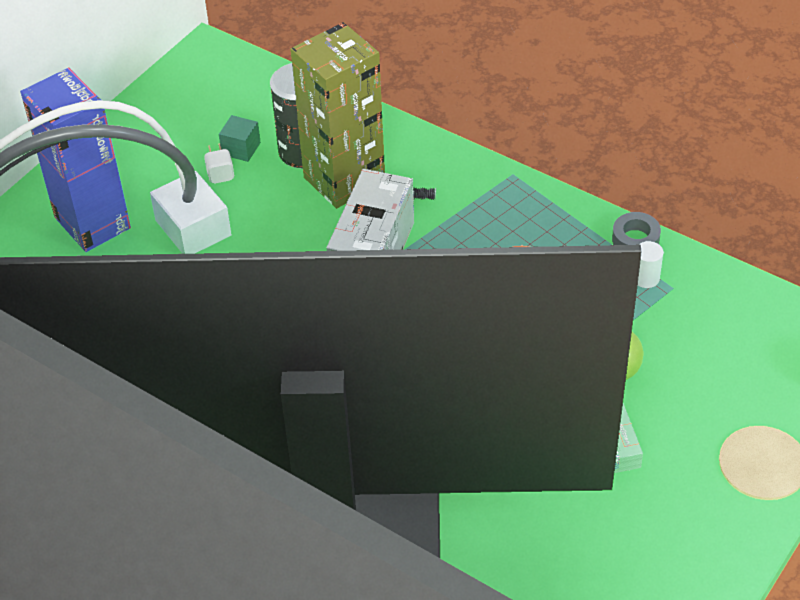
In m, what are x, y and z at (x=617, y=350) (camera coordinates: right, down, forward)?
(0.190, 0.044, 1.423)

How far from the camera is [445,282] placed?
1.35 meters

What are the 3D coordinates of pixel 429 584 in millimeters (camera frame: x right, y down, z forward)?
(18, 170, 970)

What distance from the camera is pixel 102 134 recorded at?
5.532 ft

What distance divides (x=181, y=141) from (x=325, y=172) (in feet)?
0.73

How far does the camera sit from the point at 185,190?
6.145 ft

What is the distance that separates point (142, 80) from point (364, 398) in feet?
2.67

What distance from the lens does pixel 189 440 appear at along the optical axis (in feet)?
3.43

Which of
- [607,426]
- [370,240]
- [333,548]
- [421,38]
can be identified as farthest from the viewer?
[421,38]

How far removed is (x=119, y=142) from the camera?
2.05 metres

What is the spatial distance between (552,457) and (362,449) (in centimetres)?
18.0

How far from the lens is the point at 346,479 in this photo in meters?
1.52

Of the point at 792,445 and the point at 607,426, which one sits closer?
the point at 607,426

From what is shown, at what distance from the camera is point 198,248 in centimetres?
191.9

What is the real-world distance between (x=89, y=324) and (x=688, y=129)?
86.87 inches

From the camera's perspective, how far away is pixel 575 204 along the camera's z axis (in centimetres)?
195.9

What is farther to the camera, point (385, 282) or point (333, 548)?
point (385, 282)
